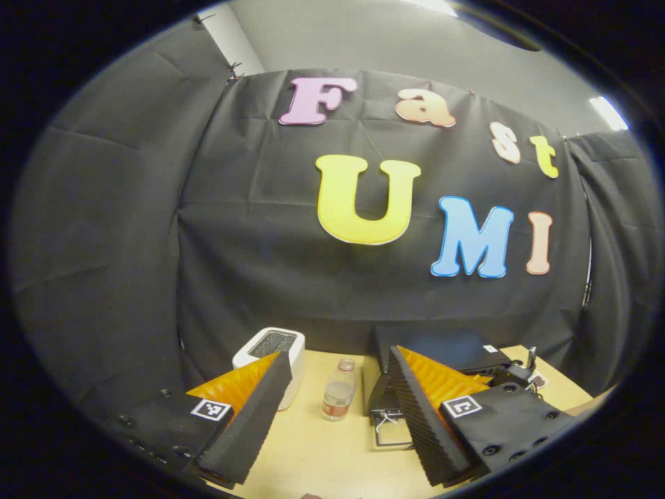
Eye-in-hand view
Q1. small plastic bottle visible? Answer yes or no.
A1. Yes.

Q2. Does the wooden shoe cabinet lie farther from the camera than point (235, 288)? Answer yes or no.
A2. I don't see the wooden shoe cabinet anywhere in the frame.

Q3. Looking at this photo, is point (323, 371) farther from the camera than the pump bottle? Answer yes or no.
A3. I don't see a pump bottle.

